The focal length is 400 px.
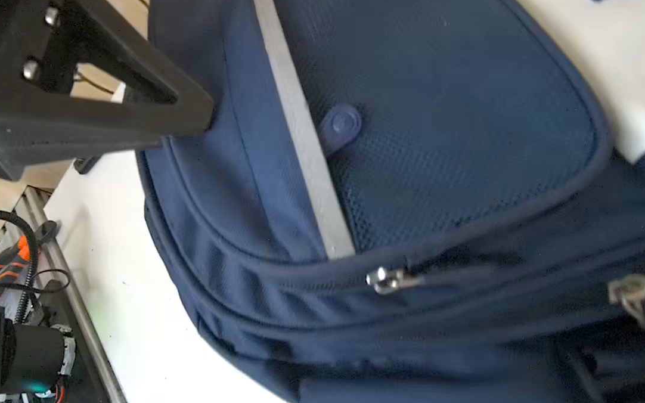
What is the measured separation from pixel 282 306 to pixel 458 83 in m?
0.102

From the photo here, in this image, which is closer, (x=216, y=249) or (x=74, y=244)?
(x=216, y=249)

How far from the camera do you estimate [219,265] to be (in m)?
0.154

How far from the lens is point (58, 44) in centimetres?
15.1

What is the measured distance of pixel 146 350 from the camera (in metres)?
0.366

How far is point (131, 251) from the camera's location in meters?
0.422

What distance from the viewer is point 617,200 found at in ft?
0.448

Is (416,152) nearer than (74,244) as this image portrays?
Yes

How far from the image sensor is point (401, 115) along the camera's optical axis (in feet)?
0.510

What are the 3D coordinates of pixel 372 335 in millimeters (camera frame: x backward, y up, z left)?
(-146, -45, -18)

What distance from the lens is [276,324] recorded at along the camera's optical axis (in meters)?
0.148

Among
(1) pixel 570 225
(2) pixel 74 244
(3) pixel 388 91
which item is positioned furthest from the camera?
(2) pixel 74 244

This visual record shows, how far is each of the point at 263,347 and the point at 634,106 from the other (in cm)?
15.5

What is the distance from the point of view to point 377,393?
164 millimetres

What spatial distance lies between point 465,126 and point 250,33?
0.096m

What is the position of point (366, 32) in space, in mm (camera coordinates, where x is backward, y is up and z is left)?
(-179, 69, -18)

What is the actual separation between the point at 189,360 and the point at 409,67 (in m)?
0.291

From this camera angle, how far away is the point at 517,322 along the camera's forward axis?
0.145 metres

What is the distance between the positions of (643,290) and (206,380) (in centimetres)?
29.4

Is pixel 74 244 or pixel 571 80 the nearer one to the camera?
pixel 571 80

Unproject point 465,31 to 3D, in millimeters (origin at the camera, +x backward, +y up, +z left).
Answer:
(-166, 62, -56)

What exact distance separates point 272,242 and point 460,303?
0.220 ft

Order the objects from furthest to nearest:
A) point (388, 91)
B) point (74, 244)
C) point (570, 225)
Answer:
point (74, 244) > point (388, 91) > point (570, 225)
